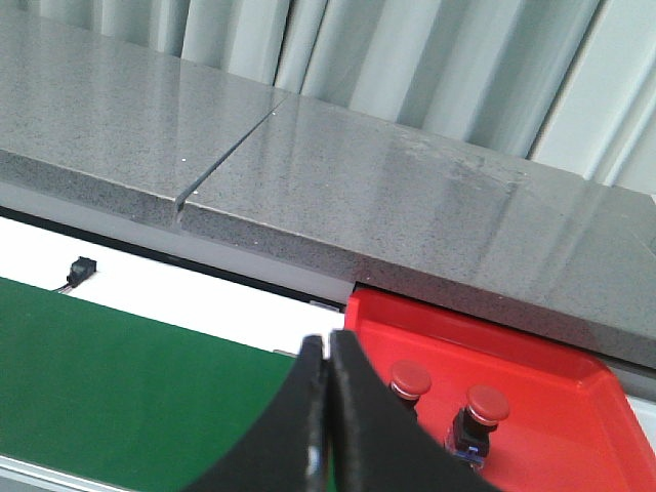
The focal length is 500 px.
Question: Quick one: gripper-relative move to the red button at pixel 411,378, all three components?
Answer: 6.9 centimetres to the right, then 19.8 centimetres down, then 26.6 centimetres forward.

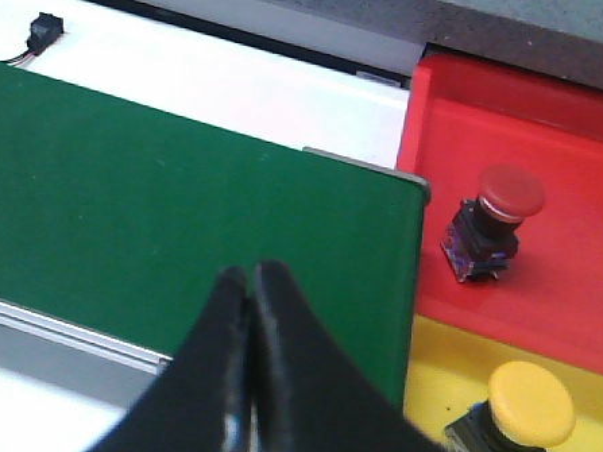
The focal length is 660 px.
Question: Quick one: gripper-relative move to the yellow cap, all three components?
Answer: 12.1 centimetres to the right, then 14.4 centimetres down, then 13.8 centimetres forward.

